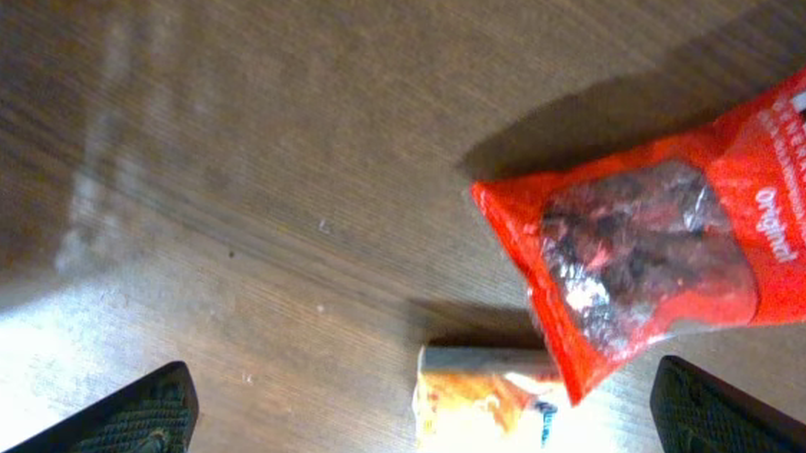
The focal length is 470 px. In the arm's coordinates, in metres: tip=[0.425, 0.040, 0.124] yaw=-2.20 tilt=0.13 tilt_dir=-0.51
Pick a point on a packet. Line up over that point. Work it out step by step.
Packet: at (704, 232)
Where the gripper would land: (429, 200)
Gap right in the picture ≈ 0.110 m
Gap up in the picture ≈ 0.001 m
Picture right, in the arm's axes = (cos(yaw), sin(yaw)) = (cos(-2.20), sin(-2.20)) = (-0.589, -0.808)
Picture up, in the arm's axes = (-sin(yaw), cos(yaw)) = (0.808, -0.589)
Move = gap right × picture right + gap up × picture up = 0.110 × (-0.589, -0.808) + 0.001 × (0.808, -0.589) = (-0.064, -0.089) m
New position = tip + move = (0.425, 0.040) + (-0.064, -0.089) = (0.361, -0.049) m
Length of the move = √((-0.064)² + (-0.089)²) = 0.110 m
Lined up before the move (within 0.02 m)? 0.110 ≥ 0.02, so no
